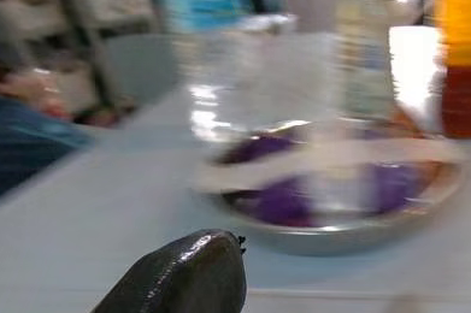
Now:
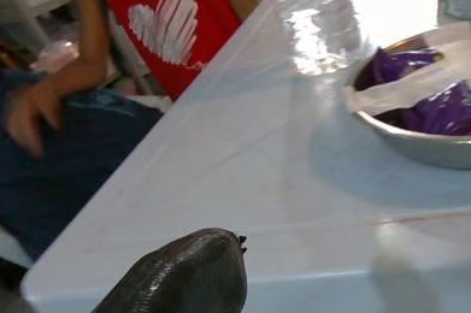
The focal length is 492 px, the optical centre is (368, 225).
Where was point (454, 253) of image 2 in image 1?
out of view
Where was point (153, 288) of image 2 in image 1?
on the gripper
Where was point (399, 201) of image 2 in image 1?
hidden
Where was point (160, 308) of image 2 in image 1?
on the gripper
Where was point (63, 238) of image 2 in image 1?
out of view
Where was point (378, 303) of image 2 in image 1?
out of view
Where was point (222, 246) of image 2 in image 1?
on the gripper
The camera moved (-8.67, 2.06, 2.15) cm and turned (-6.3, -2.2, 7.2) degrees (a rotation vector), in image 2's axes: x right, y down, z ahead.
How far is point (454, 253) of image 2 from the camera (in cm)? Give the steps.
In image 1: out of view, so can't triangulate
Depth: about 21.5 cm
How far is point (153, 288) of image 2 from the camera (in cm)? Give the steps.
In image 1: it moves with the camera, so can't triangulate
Depth: about 7.0 cm
